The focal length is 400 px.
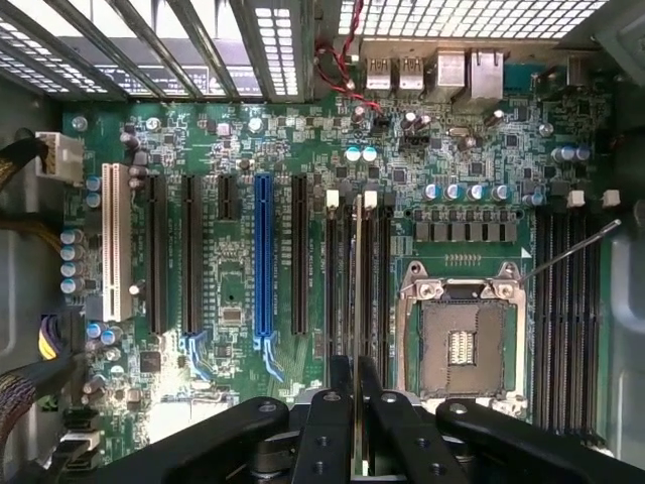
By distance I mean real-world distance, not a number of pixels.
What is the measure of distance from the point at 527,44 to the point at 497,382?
0.607ft

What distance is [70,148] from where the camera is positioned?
210 millimetres

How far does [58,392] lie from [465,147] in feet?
0.833

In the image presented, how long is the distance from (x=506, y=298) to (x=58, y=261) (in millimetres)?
261

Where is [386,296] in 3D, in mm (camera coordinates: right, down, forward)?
(37, 29, 228)

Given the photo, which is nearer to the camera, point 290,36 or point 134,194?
point 290,36

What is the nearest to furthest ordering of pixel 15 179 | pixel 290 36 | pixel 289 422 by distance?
pixel 289 422
pixel 290 36
pixel 15 179

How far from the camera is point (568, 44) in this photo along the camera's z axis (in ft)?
0.649

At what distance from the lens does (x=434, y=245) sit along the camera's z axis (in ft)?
0.760

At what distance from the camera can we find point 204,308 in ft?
0.752

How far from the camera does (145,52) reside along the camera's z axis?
173mm

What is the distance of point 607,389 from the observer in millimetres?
234

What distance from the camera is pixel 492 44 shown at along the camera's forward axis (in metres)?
0.196

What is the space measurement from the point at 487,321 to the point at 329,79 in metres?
0.166

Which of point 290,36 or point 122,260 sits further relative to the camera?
point 122,260

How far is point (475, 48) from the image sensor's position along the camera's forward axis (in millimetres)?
199

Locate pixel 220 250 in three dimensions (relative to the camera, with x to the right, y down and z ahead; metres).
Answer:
(-0.059, 0.002, 0.229)

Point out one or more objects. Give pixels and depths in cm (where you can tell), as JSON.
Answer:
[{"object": "CPU socket", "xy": [463, 344], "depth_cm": 23.3}, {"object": "ram", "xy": [356, 304]}]
